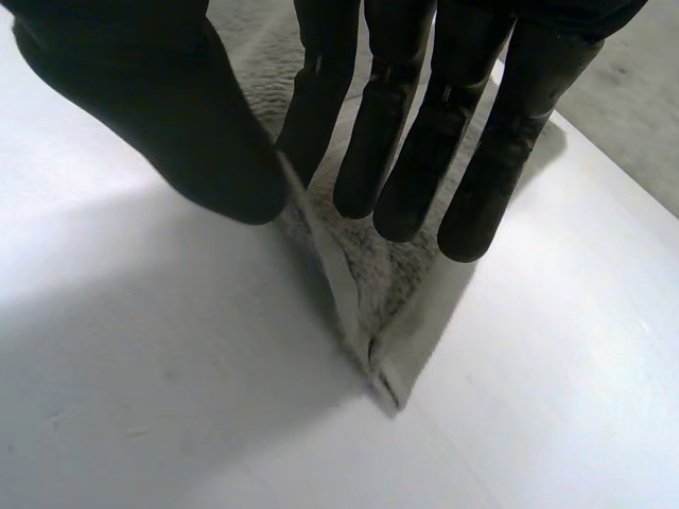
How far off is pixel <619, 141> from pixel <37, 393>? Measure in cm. 62.7
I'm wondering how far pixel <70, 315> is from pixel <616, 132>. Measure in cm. 61.6
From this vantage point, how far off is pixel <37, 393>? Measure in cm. 8.0
